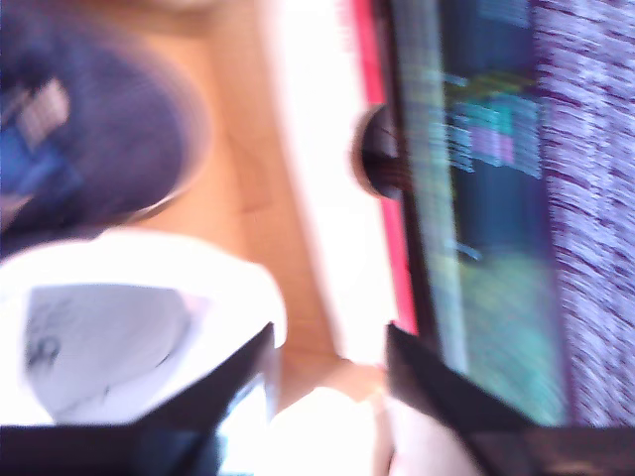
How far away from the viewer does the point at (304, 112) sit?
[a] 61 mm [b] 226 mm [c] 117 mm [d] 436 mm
[b]
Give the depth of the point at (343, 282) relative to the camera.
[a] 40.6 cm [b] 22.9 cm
[b]
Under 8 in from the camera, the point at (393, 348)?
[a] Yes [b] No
[a]
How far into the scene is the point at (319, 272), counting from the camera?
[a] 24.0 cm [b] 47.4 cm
[a]
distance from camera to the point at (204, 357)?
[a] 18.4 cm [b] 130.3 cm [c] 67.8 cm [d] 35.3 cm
[a]
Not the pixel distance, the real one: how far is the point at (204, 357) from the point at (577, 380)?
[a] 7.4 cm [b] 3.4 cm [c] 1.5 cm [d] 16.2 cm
[d]
